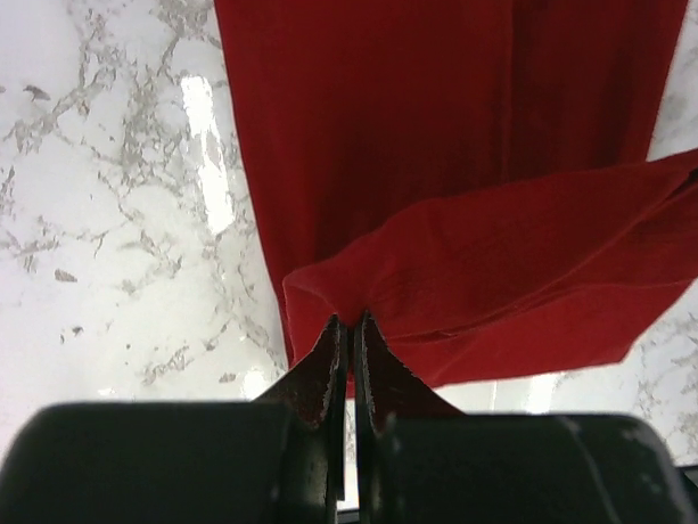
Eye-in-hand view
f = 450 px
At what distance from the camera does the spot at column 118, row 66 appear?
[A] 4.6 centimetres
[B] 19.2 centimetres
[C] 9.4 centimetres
B
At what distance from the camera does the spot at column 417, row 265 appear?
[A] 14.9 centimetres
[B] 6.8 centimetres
A
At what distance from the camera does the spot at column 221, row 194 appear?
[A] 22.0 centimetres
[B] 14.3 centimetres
A
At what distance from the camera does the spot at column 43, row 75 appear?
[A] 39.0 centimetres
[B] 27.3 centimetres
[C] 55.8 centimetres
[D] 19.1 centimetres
D
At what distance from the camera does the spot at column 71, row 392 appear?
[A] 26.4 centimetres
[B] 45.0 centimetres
A
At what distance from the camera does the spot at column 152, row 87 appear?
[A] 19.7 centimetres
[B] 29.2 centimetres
A
